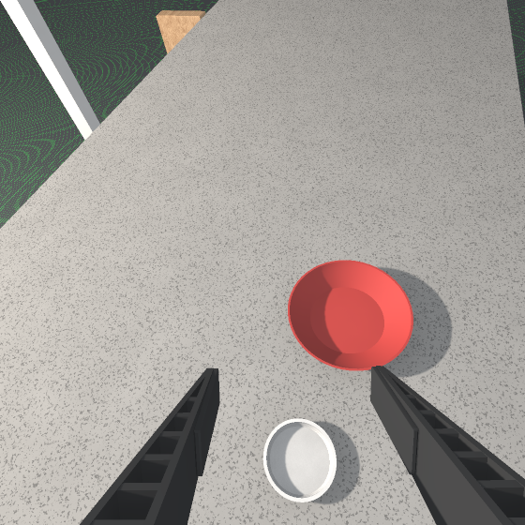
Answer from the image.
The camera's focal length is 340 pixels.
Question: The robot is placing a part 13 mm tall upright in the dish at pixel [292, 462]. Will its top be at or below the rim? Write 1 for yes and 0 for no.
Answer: 0

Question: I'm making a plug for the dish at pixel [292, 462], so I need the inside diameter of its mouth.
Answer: about 59 mm

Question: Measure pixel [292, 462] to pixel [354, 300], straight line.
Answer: about 181 mm

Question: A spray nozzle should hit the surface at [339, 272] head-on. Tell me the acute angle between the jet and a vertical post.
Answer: about 42 deg

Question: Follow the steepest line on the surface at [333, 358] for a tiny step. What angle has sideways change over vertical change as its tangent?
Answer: about 48 deg

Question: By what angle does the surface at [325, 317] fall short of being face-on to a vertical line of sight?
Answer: about 0 deg

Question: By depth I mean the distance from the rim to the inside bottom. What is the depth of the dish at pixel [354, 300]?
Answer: about 21 mm

